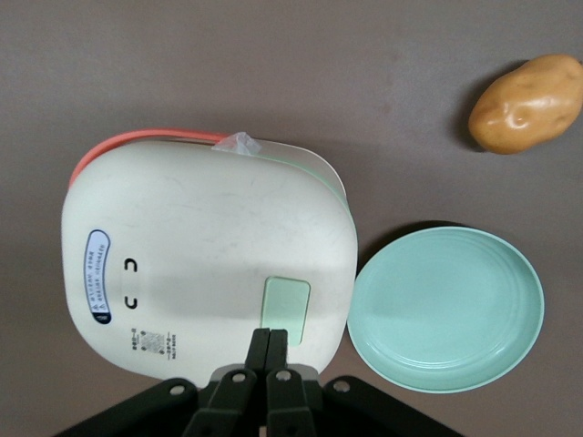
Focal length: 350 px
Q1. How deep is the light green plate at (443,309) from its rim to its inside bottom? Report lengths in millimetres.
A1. 19

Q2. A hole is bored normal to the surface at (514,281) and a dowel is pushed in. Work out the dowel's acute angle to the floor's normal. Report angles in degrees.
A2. 23

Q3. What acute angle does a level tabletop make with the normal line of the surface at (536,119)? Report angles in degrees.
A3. 83

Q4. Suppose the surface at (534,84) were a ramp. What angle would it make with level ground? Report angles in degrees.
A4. 30

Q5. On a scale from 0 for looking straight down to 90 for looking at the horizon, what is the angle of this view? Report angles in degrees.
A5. 18

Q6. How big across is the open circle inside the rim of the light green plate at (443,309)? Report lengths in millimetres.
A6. 178

